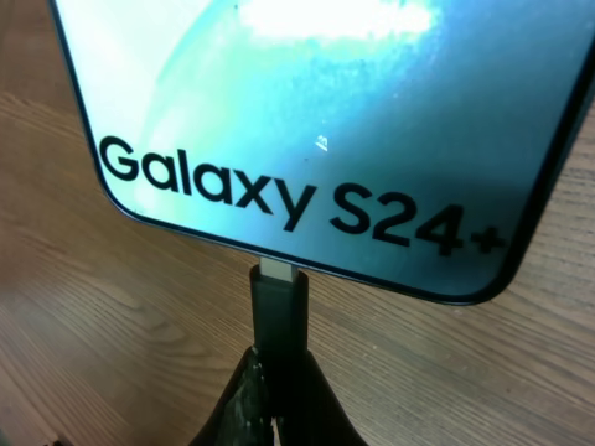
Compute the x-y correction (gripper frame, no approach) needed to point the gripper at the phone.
Right: 0.7 centimeters, up: 5.9 centimeters
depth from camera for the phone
5.5 centimeters
